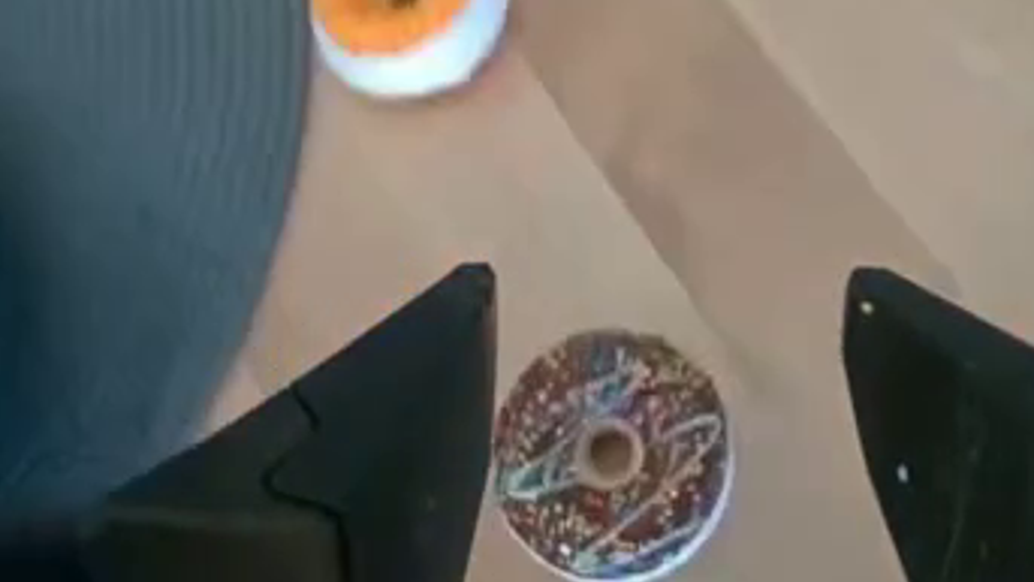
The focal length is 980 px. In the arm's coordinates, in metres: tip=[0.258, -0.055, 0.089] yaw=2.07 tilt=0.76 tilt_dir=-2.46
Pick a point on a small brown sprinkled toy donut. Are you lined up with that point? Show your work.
Small brown sprinkled toy donut: at (613, 453)
Going straight down, the gripper lands at: (727, 438)
Gap right in the picture ≈ -0.023 m
Gap up in the picture ≈ -0.002 m
Picture right, in the arm's axes = (cos(yaw), sin(yaw)) = (cos(2.07), sin(2.07)) = (-0.479, 0.878)
Picture up, in the arm's axes = (-sin(yaw), cos(yaw)) = (-0.878, -0.479)
Move = gap right × picture right + gap up × picture up = -0.023 × (-0.479, 0.878) + (-0.002) × (-0.878, -0.479) = (0.013, -0.019) m
Target = tip + move = (0.258, -0.055) + (0.013, -0.019) = (0.271, -0.074) m
Distance to move = √(0.013² + (-0.019)²) = 0.023 m
Lined up (within 0.02 m)? 0.023 ≥ 0.02, so no
